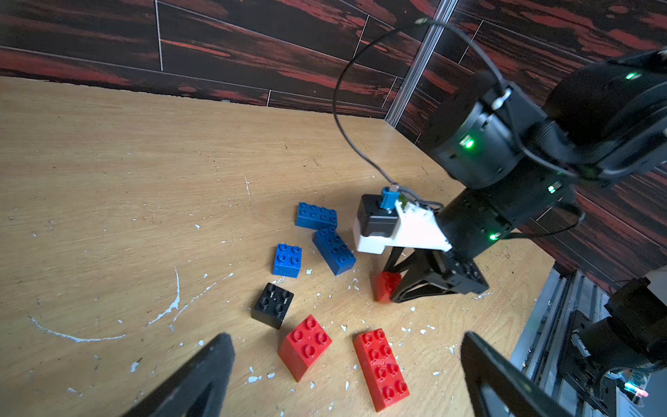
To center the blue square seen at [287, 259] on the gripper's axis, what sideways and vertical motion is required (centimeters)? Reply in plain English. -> The sideways and vertical offset from the gripper's axis to the blue square seen at [287, 259] is 6.2 cm to the left and 9.0 cm down.
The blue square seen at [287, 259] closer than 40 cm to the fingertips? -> Yes
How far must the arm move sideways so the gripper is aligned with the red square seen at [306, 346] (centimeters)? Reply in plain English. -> The lateral move that lines the hand up with the red square seen at [306, 346] is 2.8 cm to the left.
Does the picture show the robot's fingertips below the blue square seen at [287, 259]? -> Yes.
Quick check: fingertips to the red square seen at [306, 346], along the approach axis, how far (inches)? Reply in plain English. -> In the gripper's forward direction, the gap from the tips to the red square seen at [306, 346] measures 2.8 in.
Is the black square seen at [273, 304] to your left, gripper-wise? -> Yes
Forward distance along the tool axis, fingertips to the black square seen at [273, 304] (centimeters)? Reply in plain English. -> In the gripper's forward direction, the gap from the tips to the black square seen at [273, 304] measures 11.0 cm.
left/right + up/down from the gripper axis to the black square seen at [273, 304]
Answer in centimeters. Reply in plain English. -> Aligning the claw with the black square seen at [273, 304] in the end effector's frame takes 6.7 cm to the left and 10.2 cm down.
